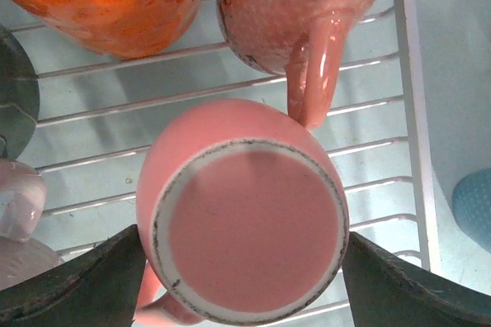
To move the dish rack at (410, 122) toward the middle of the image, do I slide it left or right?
left
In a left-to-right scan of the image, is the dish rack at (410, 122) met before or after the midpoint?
after
